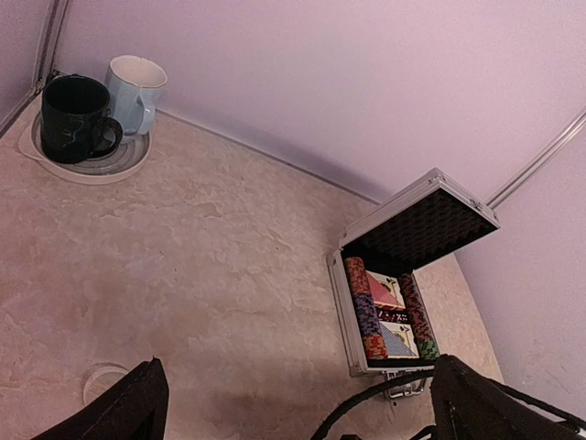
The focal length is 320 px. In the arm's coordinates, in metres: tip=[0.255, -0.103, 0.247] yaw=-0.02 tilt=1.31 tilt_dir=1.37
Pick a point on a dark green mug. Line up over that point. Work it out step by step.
Dark green mug: at (73, 117)
Where the gripper would land: (150, 434)
Gap right in the picture ≈ -0.194 m
Gap up in the picture ≈ 0.259 m
Picture right, in the arm's axes = (cos(yaw), sin(yaw)) = (cos(-0.02), sin(-0.02)) = (1.000, -0.020)
Picture up, in the arm's axes = (-sin(yaw), cos(yaw)) = (0.020, 1.000)
Move = gap right * picture right + gap up * picture up = -0.194 * (1.000, -0.020) + 0.259 * (0.020, 1.000) = (-0.189, 0.263) m
New position = tip + move = (0.255, -0.103) + (-0.189, 0.263) = (0.066, 0.160) m
Distance to move = sqrt((-0.189)^2 + 0.263^2) = 0.324 m
Lined up already (within 0.02 m)? 0.324 >= 0.02, so no
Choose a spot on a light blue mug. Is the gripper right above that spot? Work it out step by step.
Light blue mug: at (135, 87)
Where the gripper would land: (150, 434)
Gap right in the picture ≈ -0.150 m
Gap up in the picture ≈ 0.326 m
Picture right, in the arm's axes = (cos(yaw), sin(yaw)) = (cos(-0.02), sin(-0.02)) = (1.000, -0.020)
Picture up, in the arm's axes = (-sin(yaw), cos(yaw)) = (0.020, 1.000)
Move = gap right * picture right + gap up * picture up = -0.150 * (1.000, -0.020) + 0.326 * (0.020, 1.000) = (-0.143, 0.329) m
New position = tip + move = (0.255, -0.103) + (-0.143, 0.329) = (0.112, 0.226) m
Distance to move = sqrt((-0.143)^2 + 0.329^2) = 0.359 m
Lined up (within 0.02 m)? 0.359 >= 0.02, so no
